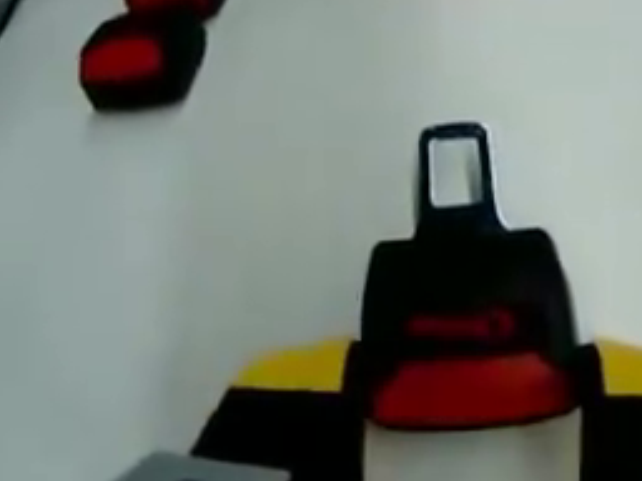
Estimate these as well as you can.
Is the spot at column 194, row 209 nearer than 80 mm to the camera or not? Answer yes or no.
no

If I'm looking through this camera, how far away is the spot at column 568, row 369? In millimeters, please. Leave out the unit.
101

The spot at column 131, row 409: less than 400 mm from camera? Answer yes or no.
yes

how far away is the spot at column 527, row 134 from the camera in this shot
In millimeters, please. Leave out the unit.
162

How far is the spot at column 194, row 209 from the spot at column 527, row 134? In millimeters, please. Leave out the unit.
118

Estimate the camera's range to the spot at column 236, row 181. In millimeters, please. Leave out the unit.
185

